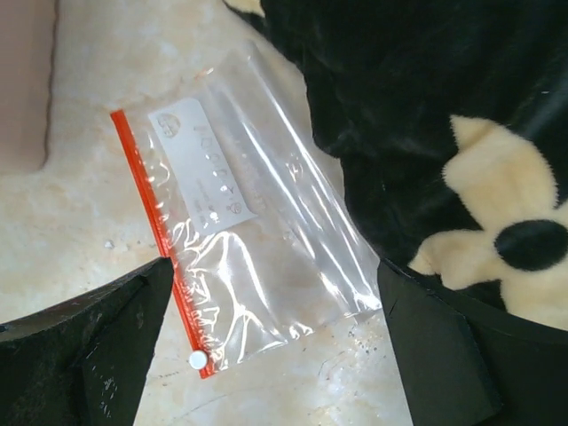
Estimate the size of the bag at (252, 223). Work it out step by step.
True size ≈ 26.8 cm
Edges: (195, 78), (298, 338)
Size in the image = sqrt((298 - 195)^2 + (338 - 78)^2) = 280 px
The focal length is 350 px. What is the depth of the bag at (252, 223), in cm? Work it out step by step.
Depth = focal length * true size / size in the image = 350 * 26.8 / 280 = 33.5 cm
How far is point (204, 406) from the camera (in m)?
0.301
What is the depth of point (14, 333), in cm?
7.4
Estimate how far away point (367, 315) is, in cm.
30.4
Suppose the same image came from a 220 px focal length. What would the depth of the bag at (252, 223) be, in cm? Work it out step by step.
Depth = focal length * true size / size in the image = 220 * 26.8 / 280 = 21.1 cm
